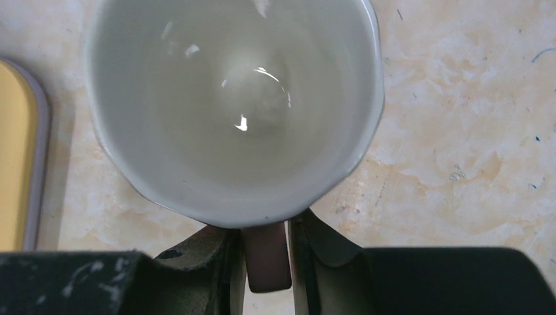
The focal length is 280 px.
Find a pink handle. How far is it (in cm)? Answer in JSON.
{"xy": [267, 262], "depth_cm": 10.1}
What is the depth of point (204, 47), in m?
0.107
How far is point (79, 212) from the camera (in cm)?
20.2
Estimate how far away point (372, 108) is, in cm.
8.2
